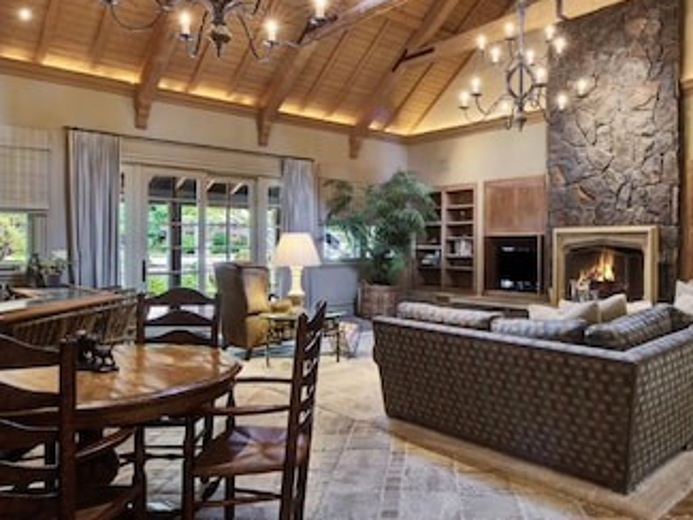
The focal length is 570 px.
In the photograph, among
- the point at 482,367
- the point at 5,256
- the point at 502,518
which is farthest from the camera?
the point at 5,256

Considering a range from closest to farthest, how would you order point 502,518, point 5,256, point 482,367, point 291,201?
1. point 502,518
2. point 482,367
3. point 5,256
4. point 291,201

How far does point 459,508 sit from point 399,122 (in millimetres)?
8354

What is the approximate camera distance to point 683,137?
645 centimetres

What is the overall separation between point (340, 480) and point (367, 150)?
25.2ft

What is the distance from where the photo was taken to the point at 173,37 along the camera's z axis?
6.82 metres

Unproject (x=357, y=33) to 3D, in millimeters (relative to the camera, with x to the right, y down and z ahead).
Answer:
(211, -3350, 8315)

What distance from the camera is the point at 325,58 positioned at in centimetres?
844

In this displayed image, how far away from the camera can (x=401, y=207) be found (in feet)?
29.4

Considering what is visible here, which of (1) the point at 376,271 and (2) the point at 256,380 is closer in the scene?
(2) the point at 256,380

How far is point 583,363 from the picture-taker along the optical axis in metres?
2.74

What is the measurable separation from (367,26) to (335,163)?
7.71 ft

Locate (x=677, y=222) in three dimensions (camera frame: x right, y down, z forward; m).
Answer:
(4.09, -0.46, 6.39)

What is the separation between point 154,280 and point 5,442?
648 centimetres

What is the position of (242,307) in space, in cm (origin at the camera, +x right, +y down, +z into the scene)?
(-106, 51, 640)

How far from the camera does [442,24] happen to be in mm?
8389

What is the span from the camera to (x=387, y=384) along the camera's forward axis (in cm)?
405

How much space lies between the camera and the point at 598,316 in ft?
10.7

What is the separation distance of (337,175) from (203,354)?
7.25 metres

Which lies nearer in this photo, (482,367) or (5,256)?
(482,367)

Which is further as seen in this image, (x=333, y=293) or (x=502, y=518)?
(x=333, y=293)

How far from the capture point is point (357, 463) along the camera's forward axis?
3403 millimetres

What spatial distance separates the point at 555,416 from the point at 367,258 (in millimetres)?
6356
